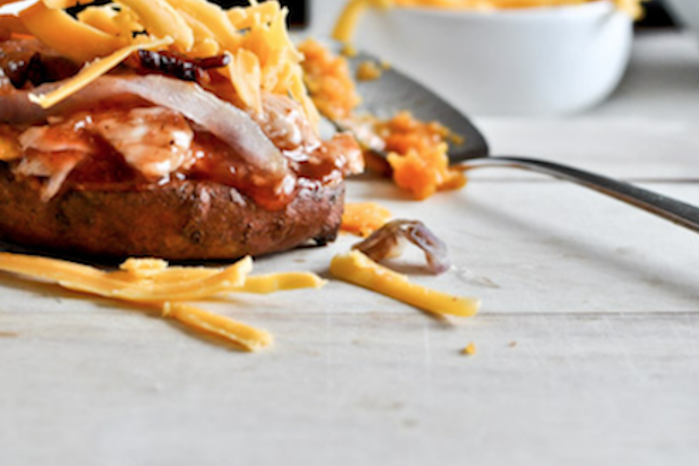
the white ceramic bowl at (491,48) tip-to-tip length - 97 millimeters
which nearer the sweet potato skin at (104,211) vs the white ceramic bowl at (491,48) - the sweet potato skin
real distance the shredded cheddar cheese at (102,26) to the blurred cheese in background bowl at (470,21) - 206 millimeters
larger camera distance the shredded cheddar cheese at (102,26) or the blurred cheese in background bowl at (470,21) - the blurred cheese in background bowl
